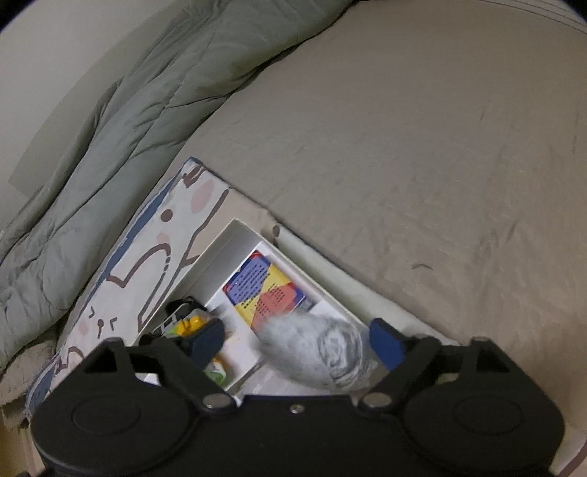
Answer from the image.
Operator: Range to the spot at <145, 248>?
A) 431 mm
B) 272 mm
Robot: A
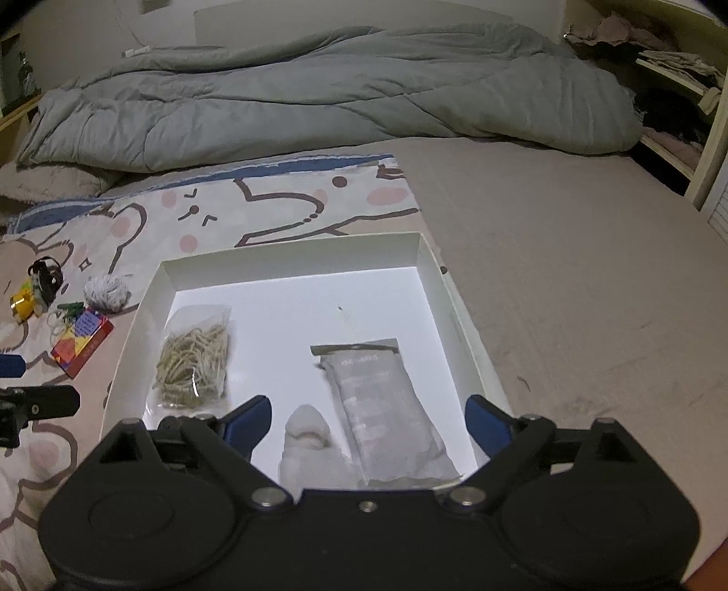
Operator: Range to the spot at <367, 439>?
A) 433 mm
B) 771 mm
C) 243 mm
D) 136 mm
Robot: C
